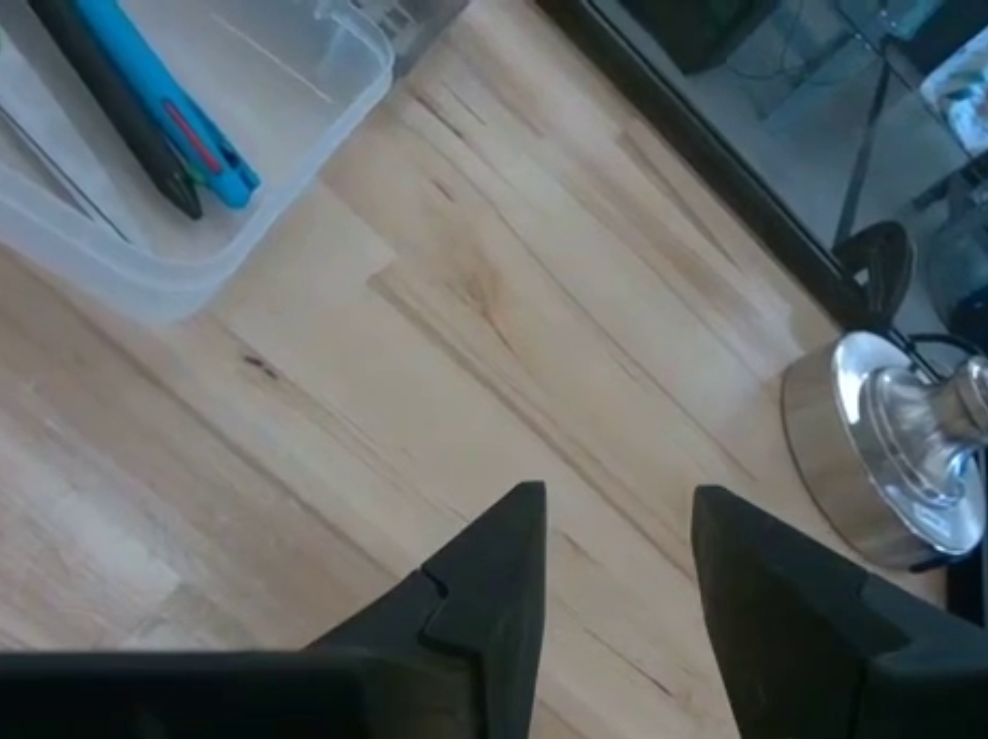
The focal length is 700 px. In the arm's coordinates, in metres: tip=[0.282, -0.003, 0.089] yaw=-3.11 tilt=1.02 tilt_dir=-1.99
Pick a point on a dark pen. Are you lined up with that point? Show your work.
Dark pen: at (142, 136)
Going straight down, the gripper lands at: (360, 626)
Gap right in the picture ≈ -0.088 m
Gap up in the picture ≈ 0.129 m
Picture right, in the arm's axes = (cos(yaw), sin(yaw)) = (cos(-3.11), sin(-3.11)) = (-1.000, -0.032)
Picture up, in the arm's axes = (-sin(yaw), cos(yaw)) = (0.032, -1.000)
Move = gap right * picture right + gap up * picture up = -0.088 * (-1.000, -0.032) + 0.129 * (0.032, -1.000) = (0.092, -0.126) m
Goal = tip + move = (0.282, -0.003) + (0.092, -0.126) = (0.374, -0.129) m
Length of the move = sqrt(0.092^2 + (-0.126)^2) = 0.156 m
Lined up (within 0.02 m)? 0.156 >= 0.02, so no
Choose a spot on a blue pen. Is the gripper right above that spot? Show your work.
Blue pen: at (223, 172)
Going straight down, the gripper lands at: (360, 626)
Gap right in the picture ≈ -0.065 m
Gap up in the picture ≈ 0.122 m
Picture right, in the arm's axes = (cos(yaw), sin(yaw)) = (cos(-3.11), sin(-3.11)) = (-1.000, -0.032)
Picture up, in the arm's axes = (-sin(yaw), cos(yaw)) = (0.032, -1.000)
Move = gap right * picture right + gap up * picture up = -0.065 * (-1.000, -0.032) + 0.122 * (0.032, -1.000) = (0.069, -0.120) m
Goal = tip + move = (0.282, -0.003) + (0.069, -0.120) = (0.351, -0.123) m
Length of the move = sqrt(0.069^2 + (-0.120)^2) = 0.138 m
Lined up (within 0.02 m)? 0.138 >= 0.02, so no
